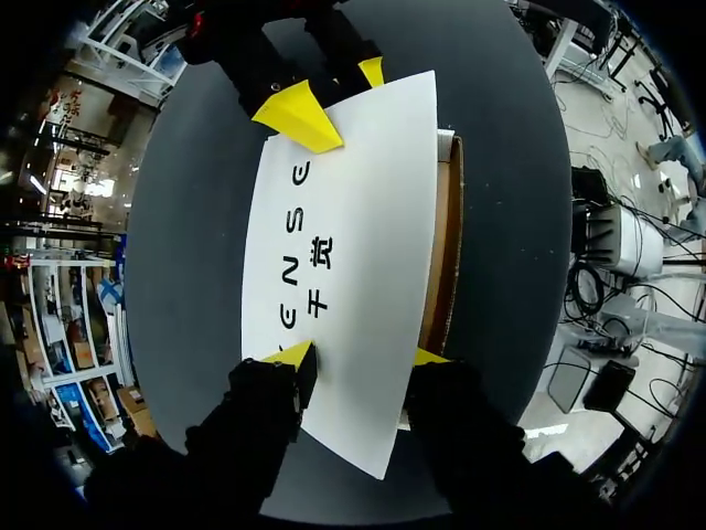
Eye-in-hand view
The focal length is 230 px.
depth order the point at column 485, row 86 vs the point at column 263, row 112 - farther: the point at column 485, row 86
distance between the point at column 492, row 287 and the point at column 485, row 86: 0.179 m
the point at column 322, row 241 → the point at column 244, row 81 length: 0.084 m
d(the point at column 263, row 112, the point at column 293, row 221): 0.061 m
the point at column 322, row 241 z-depth: 0.106 m
